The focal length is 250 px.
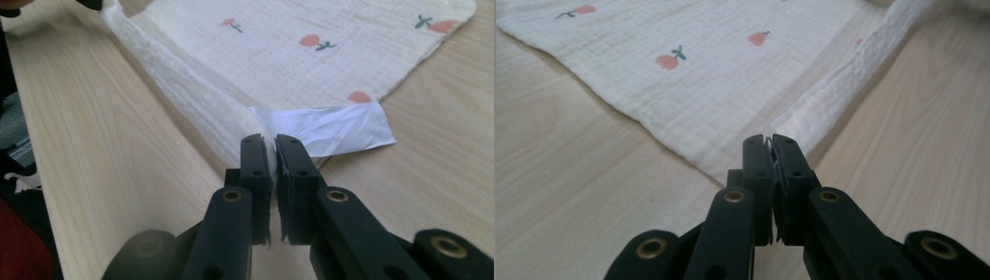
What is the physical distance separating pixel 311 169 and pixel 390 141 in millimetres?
97

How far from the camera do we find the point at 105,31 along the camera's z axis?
0.949 feet

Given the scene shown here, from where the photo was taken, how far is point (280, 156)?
9.2 cm

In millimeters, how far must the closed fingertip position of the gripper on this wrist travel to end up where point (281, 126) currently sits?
56

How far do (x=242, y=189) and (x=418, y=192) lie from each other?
11.1cm

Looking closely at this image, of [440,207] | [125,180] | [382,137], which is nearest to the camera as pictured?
[440,207]

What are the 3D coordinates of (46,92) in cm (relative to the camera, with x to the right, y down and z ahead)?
(-19.7, -4.7, 24.7)

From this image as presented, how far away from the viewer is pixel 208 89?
177mm

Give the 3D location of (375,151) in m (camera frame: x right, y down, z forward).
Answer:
(0.077, 0.006, 0.150)

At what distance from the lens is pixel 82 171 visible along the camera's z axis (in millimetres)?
185

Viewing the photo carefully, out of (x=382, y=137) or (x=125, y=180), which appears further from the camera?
(x=125, y=180)

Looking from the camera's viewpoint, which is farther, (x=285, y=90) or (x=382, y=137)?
(x=285, y=90)

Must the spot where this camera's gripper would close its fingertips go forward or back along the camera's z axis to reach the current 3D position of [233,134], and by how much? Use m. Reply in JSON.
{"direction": "forward", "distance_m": 0.044}

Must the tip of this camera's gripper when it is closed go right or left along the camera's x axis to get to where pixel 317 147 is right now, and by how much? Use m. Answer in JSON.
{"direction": "right", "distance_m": 0.033}

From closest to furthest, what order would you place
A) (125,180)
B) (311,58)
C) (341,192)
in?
(341,192) → (125,180) → (311,58)

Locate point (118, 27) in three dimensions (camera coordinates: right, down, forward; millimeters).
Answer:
(-133, -118, 261)

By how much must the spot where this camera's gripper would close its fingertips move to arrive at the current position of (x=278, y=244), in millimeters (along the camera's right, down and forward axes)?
(8, 46, 20)

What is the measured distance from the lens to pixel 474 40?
0.591 ft

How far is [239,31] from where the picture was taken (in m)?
0.235

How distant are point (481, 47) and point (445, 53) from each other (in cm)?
2.2

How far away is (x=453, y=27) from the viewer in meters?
0.191

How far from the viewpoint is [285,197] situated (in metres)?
0.082

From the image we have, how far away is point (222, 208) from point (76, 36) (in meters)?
0.333

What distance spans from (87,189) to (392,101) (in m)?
0.215

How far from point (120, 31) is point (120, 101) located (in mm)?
91

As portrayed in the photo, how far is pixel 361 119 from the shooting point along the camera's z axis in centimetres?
15.6

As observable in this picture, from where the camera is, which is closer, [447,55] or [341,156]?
[341,156]
